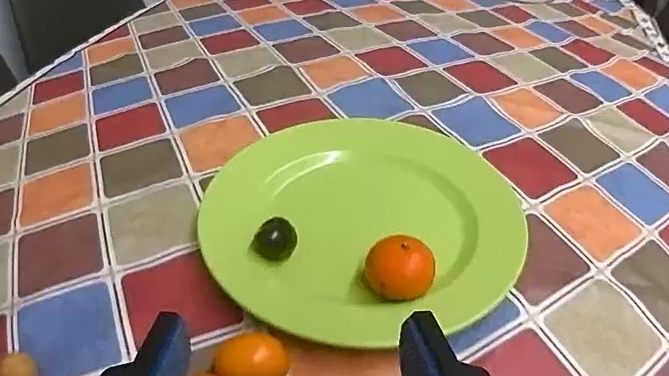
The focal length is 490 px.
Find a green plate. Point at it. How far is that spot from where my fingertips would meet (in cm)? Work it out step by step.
Where the fingertips would meet: pixel (299, 325), depth: about 12.9 cm
Green plate: pixel (368, 175), depth: about 37.4 cm
Ahead = object depth - fingertip depth = 37.4 - 12.9 = 24.5 cm
Right of the fingertips: about 5.5 cm
Down from the fingertips: about -4.7 cm
Straight-line distance = sqrt(ahead^2 + right^2 + down^2) = sqrt(24.5^2 + 5.5^2 + (-4.7)^2) = 25.5 cm
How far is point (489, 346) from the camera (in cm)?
25.7
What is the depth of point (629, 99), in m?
0.48
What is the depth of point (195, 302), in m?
0.29
